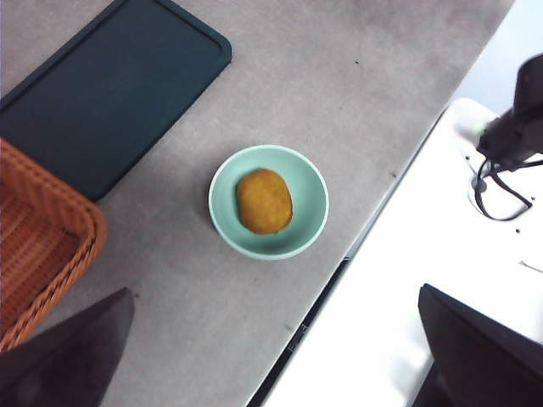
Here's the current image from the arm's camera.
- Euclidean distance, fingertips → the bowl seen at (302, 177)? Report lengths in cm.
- Estimated at 29.9 cm.
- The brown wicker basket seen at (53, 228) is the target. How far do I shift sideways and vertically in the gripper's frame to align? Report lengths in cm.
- You'd move 23.0 cm to the left and 9.1 cm down.
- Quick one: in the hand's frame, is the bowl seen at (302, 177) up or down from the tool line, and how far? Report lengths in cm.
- In gripper coordinates, the vertical correction needed to align with the bowl seen at (302, 177) is 4.7 cm down.
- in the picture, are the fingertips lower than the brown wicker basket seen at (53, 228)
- Yes.
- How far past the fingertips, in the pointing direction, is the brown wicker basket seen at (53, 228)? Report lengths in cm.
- 25.7 cm or so.
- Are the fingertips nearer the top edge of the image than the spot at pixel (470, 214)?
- No.
